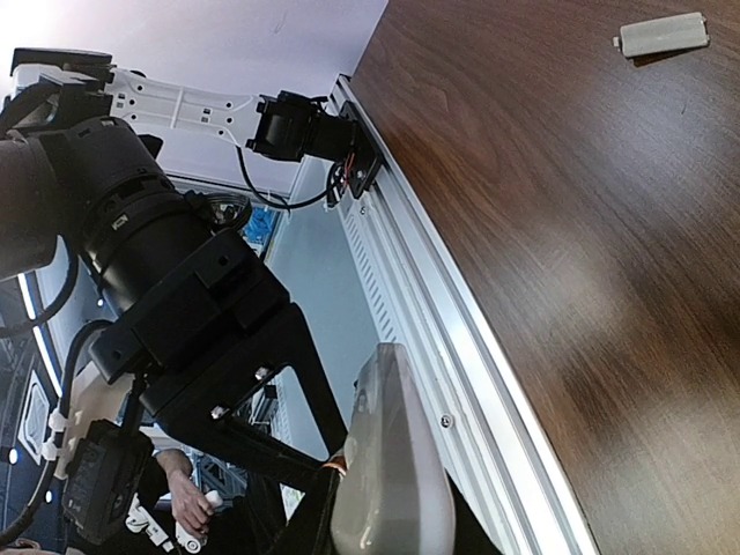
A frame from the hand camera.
Does the spot at pixel <473, 445> appear closer to the camera than the spot at pixel <593, 220> in this picture? Yes or no?
=> No.
distance from the spot at pixel <111, 50> to the spot at pixel <600, 146>? (Unit: metres)
=> 0.730 metres.
Of the spot at pixel <600, 146> and the spot at pixel <456, 417>, is the latter farther from the camera? Yes or no?
=> Yes.
